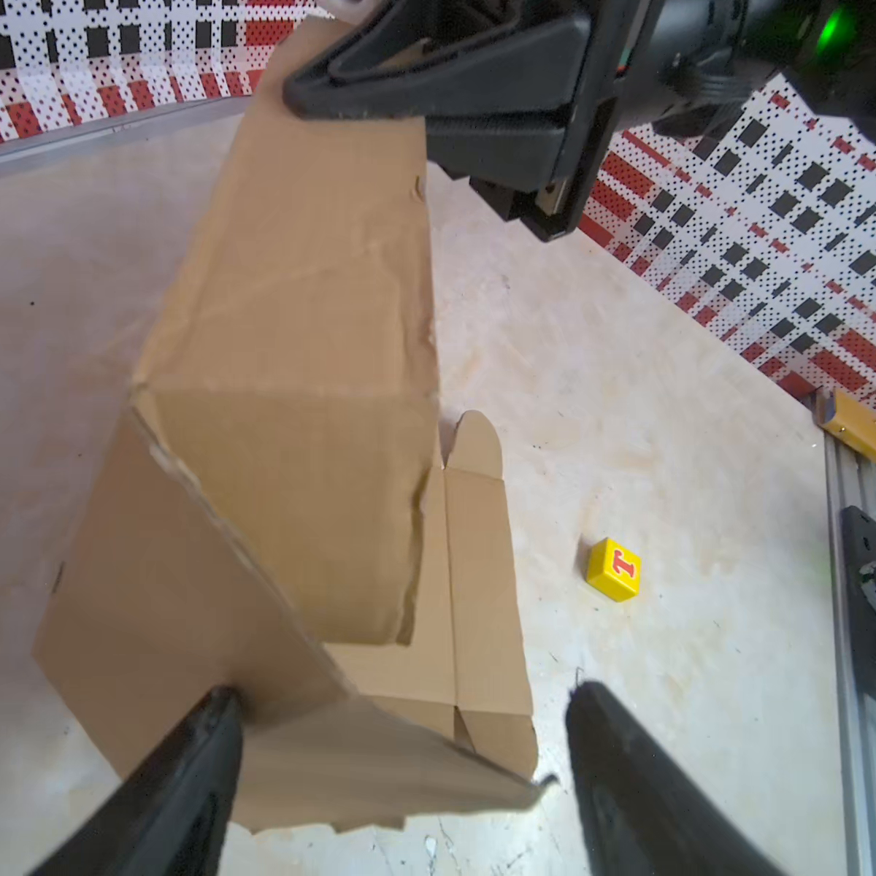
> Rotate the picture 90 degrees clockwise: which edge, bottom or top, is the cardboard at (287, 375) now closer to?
top
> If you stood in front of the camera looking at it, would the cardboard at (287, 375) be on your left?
no
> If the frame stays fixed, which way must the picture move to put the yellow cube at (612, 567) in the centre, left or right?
left
